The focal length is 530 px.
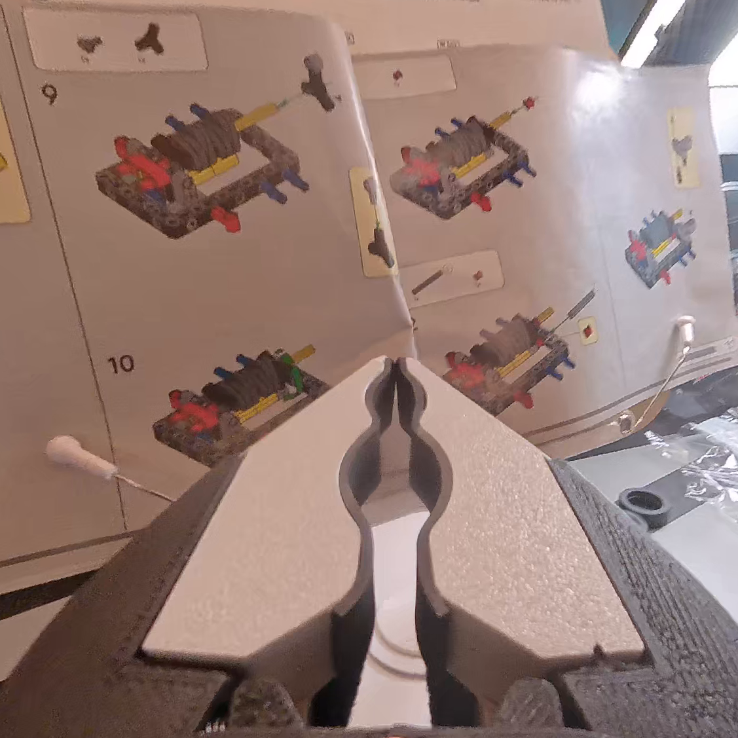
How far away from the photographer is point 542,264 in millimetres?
263

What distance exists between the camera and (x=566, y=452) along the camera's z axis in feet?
0.86

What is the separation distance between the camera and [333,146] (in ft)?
0.73

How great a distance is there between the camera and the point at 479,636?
0.06m

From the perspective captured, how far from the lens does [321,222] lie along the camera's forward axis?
22.2cm

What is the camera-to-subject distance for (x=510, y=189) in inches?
10.27

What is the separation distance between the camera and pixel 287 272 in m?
0.22

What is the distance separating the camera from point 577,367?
26.5 centimetres
